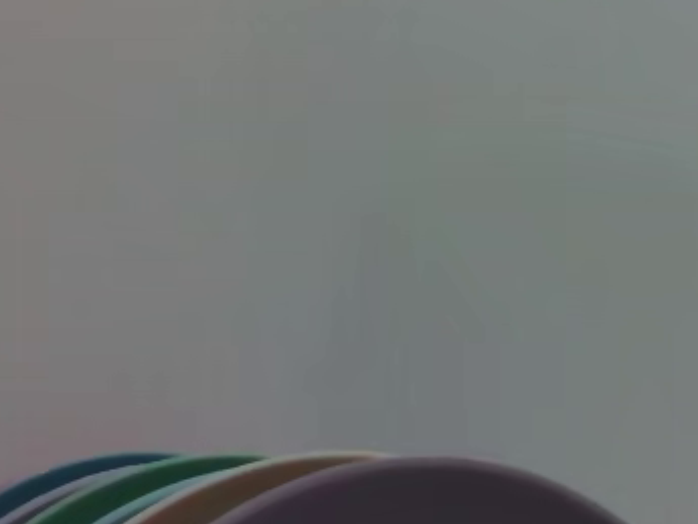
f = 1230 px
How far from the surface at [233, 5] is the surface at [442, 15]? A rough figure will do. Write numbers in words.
Eighty-seven millimetres.

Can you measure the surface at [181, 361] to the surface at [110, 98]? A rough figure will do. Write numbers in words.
One hundred six millimetres.

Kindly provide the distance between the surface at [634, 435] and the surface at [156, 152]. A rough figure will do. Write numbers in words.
Two hundred twenty-five millimetres.

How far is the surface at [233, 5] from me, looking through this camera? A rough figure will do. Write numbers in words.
Four hundred ninety-eight millimetres.

